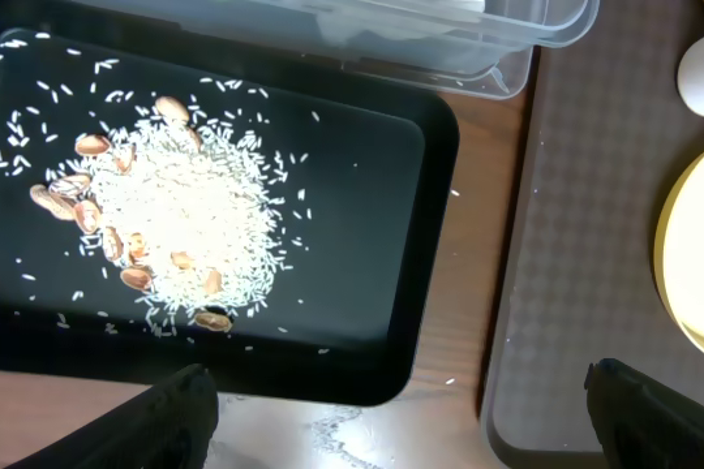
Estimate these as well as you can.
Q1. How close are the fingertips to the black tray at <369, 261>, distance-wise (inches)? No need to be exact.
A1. 7 inches.

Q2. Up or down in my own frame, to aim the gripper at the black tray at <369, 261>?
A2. Down.

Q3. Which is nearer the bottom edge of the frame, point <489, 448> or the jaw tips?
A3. Point <489, 448>.

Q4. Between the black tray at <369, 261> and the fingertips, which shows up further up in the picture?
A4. The black tray at <369, 261>.

